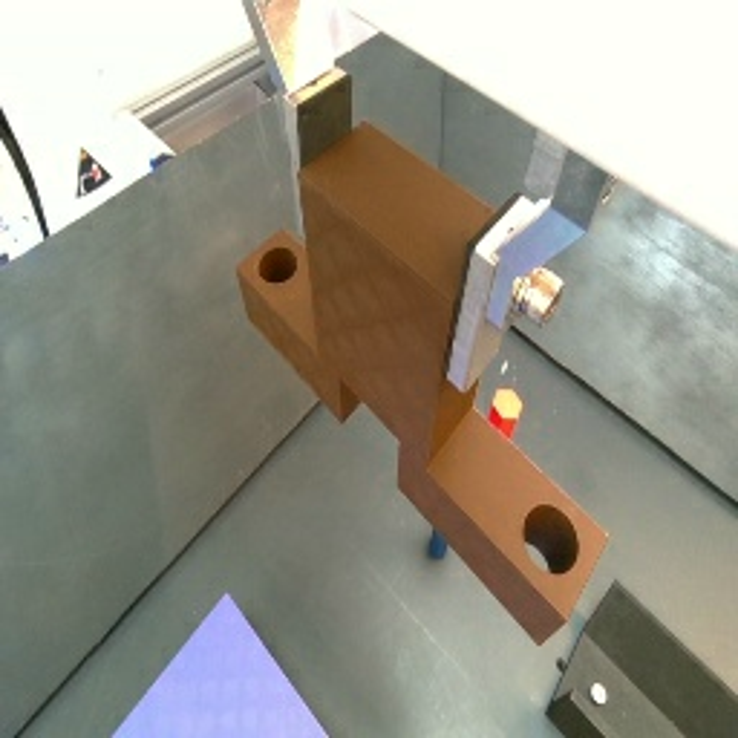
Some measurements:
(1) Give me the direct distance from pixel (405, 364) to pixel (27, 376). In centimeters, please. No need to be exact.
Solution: 29 centimeters
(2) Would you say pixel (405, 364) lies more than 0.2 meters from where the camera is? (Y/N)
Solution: N
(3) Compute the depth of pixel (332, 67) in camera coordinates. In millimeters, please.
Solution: 152 millimeters
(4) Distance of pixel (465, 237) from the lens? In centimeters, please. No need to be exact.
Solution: 13 centimeters
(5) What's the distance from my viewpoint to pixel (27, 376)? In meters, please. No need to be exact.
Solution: 0.31 meters
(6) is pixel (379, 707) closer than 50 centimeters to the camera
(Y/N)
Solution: Y
